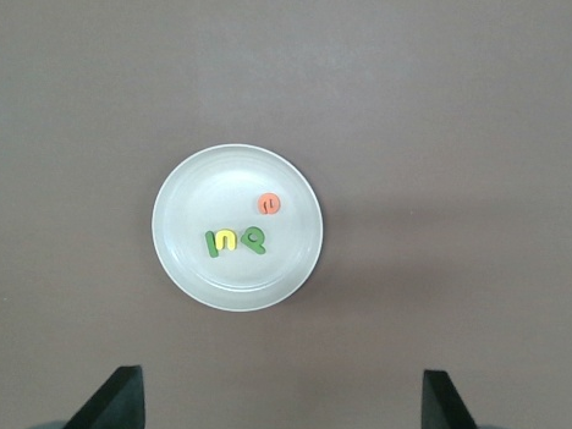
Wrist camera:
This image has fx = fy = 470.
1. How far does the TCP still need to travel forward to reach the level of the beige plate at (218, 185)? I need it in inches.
16.0
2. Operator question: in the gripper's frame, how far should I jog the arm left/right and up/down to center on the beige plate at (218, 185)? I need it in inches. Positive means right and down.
-4.1, -1.6
